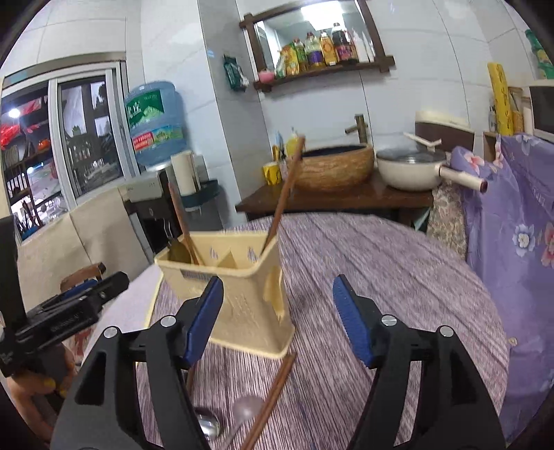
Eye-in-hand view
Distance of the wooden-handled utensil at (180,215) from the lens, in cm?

Looks like 26.9 cm.

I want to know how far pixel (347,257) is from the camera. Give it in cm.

40.6 cm, roughly.

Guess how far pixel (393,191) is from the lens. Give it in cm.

The camera is 66.3 cm from pixel (393,191).

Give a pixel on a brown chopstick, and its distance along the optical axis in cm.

(285,193), 20.3 cm

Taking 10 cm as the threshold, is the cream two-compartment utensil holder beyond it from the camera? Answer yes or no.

Yes

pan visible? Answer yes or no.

Yes

